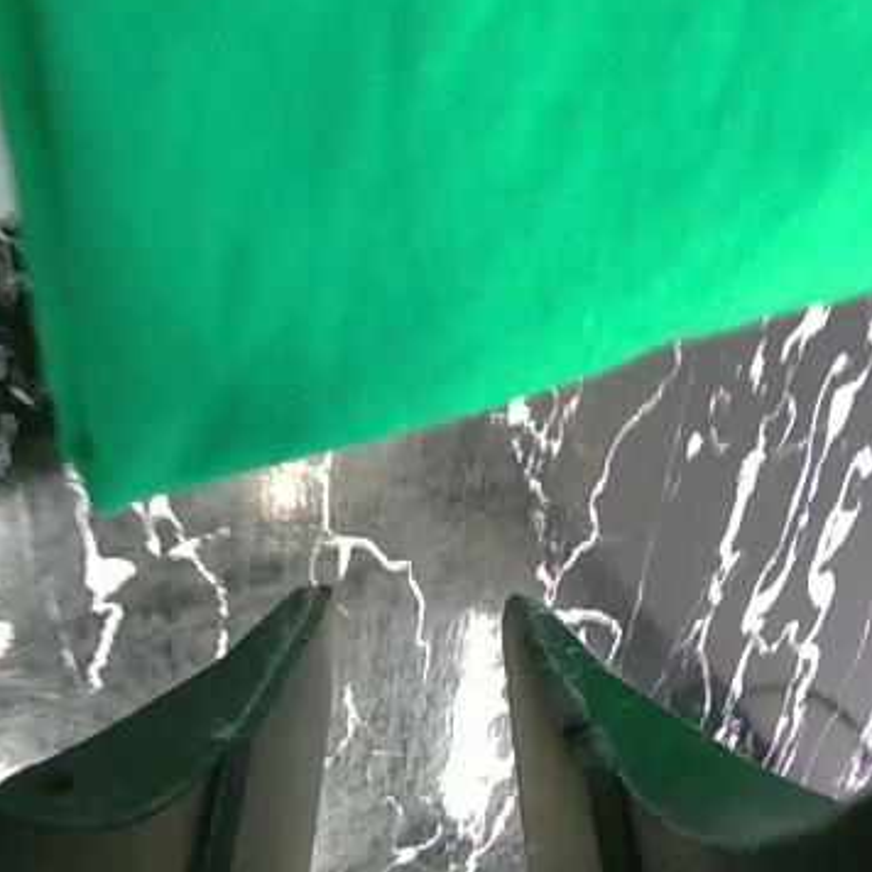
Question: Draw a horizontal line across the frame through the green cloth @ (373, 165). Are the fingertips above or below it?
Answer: below

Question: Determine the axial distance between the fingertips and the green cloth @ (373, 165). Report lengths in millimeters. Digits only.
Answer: 41

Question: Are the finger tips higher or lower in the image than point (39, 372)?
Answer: lower

